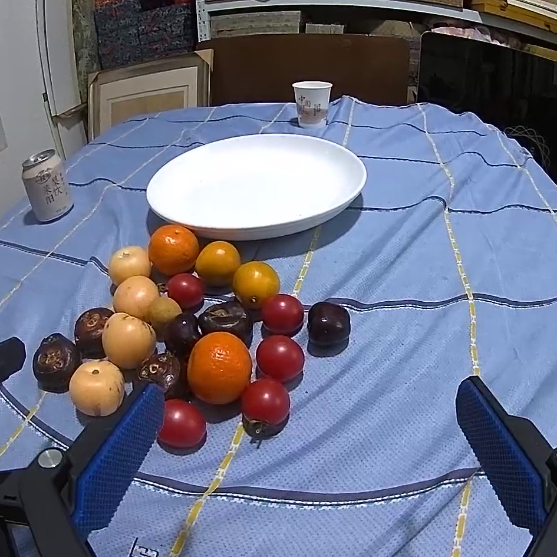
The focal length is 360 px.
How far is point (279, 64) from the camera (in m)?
1.305
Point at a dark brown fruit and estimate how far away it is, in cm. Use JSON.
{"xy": [56, 360], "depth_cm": 21.6}
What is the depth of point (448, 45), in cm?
110.9
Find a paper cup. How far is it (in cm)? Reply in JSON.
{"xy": [311, 96], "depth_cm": 59.9}
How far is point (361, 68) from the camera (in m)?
1.288
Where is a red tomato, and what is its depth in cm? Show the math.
Location: (279, 355)
Edges: (257, 349), (303, 366)
Size in pixels = sqrt((303 - 257)**2 + (366 - 349)**2) = 49 px
True size ~ 3.1 cm
Depth = focal length * true size / size in pixels = 360 * 3.1 / 49 = 22.8 cm
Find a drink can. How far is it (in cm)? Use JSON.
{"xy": [43, 171], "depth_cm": 36.5}
